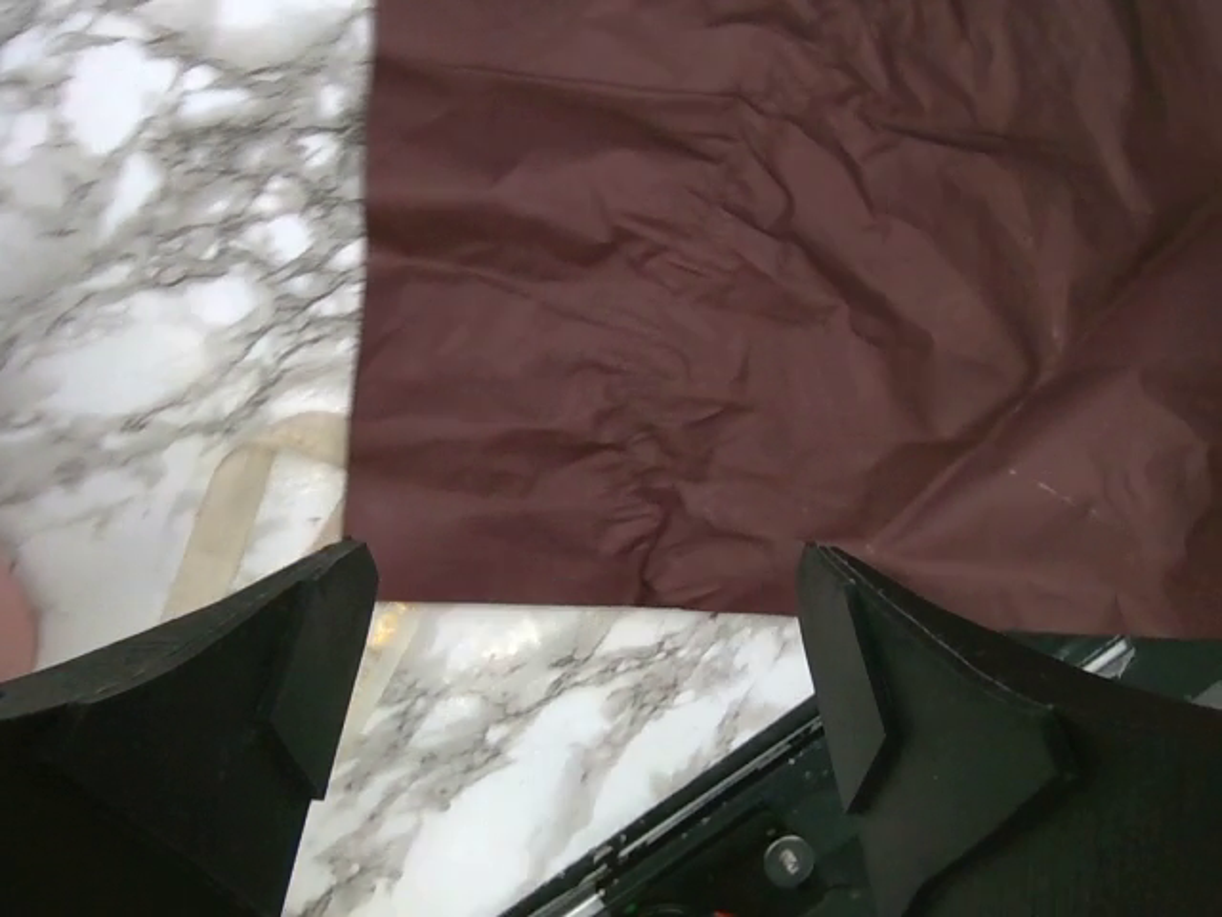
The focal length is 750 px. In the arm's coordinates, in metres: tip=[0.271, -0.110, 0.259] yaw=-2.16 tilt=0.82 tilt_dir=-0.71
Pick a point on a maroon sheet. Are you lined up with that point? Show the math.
Maroon sheet: at (745, 281)
Where the gripper would land, going straight down: (545, 475)
Offset right in the image ≈ 0.105 m
Offset up in the image ≈ 0.100 m
Image right, in the arm's axes = (cos(yaw), sin(yaw)) = (cos(-2.16), sin(-2.16)) = (-0.556, -0.831)
Image up, in the arm's axes = (-sin(yaw), cos(yaw)) = (0.831, -0.556)
Move = offset right * image right + offset up * image up = 0.105 * (-0.556, -0.831) + 0.100 * (0.831, -0.556) = (0.025, -0.143) m
New position = tip + move = (0.271, -0.110) + (0.025, -0.143) = (0.296, -0.253) m
Length of the move = sqrt(0.025^2 + (-0.143)^2) = 0.145 m
Lined up (within 0.02 m)? 0.145 >= 0.02, so no
